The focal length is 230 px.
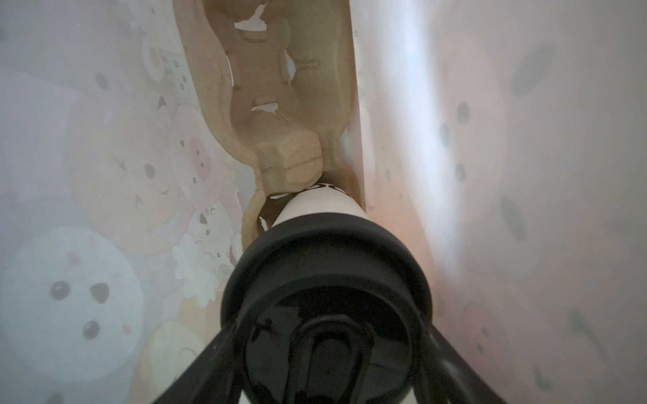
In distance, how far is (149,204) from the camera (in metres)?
0.110

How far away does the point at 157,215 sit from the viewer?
11.4 centimetres

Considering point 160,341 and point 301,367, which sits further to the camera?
point 160,341

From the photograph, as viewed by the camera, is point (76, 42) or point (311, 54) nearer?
point (76, 42)

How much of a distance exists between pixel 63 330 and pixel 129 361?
3.0cm

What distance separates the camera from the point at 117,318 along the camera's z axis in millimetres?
87

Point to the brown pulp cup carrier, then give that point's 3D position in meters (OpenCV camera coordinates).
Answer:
(273, 104), at (-0.040, -0.061, 0.169)

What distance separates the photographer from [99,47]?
9.3 centimetres

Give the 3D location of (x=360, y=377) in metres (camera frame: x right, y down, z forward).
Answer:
(0.011, 0.057, 0.074)

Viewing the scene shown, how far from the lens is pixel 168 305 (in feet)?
0.369

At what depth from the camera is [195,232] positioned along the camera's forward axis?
0.470 ft

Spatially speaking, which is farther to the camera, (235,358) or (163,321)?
(163,321)

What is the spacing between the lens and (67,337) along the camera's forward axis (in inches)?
2.78

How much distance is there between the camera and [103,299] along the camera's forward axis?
0.272 ft

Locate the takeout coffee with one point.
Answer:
(325,276)

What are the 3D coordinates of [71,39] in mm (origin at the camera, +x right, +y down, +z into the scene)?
(-93, -52, 82)

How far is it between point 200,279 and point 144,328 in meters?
0.044

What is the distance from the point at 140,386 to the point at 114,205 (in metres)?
0.069

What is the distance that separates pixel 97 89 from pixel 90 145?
0.023 meters
